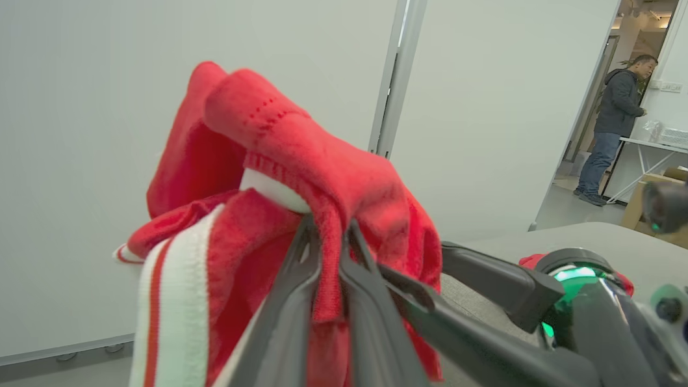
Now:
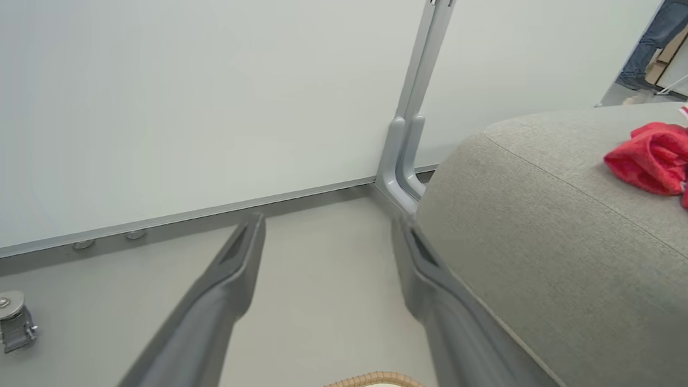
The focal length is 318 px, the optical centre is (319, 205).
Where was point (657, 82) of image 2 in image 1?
[603, 193]
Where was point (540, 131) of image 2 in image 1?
hidden
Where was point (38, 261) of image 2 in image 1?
[25, 371]
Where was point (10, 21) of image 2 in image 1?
[55, 187]
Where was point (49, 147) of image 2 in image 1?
[61, 274]
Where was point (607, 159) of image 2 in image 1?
hidden
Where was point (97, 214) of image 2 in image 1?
[88, 329]
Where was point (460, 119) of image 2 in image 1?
hidden
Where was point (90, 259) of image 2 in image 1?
[72, 370]
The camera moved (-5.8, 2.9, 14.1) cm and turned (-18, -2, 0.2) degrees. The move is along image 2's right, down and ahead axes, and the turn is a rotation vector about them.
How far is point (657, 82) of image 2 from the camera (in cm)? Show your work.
Match in image 1: (603, 193)
Lens distortion: too large to triangulate
Estimated depth ~ 288.5 cm
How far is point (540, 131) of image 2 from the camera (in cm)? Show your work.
Match in image 1: hidden, so can't triangulate
Estimated depth ~ 45.9 cm
